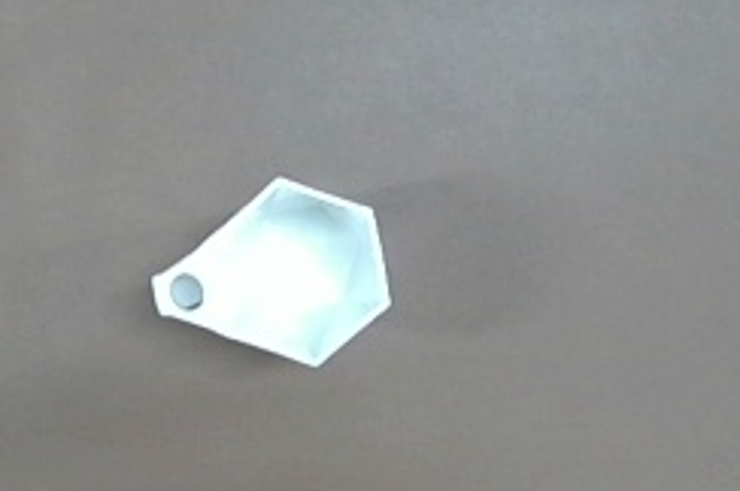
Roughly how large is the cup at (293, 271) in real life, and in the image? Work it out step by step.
Actual size: about 10.3 cm
Opposite edges: (203, 241), (390, 303)
Size in pixels = sqrt((390 - 203)^2 + (303 - 241)^2) = 197 px
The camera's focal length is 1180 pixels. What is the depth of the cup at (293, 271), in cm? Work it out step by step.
Distance from the camera = focal length * actual size / size in pixels = 1180 * 10.3 / 197 = 61.7 cm
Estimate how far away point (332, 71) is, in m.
0.620
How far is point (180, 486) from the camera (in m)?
0.653
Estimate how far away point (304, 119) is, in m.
0.624
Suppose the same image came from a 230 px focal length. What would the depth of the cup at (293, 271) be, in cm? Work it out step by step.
Distance from the camera = focal length * actual size / size in pixels = 230 * 10.3 / 197 = 12.0 cm
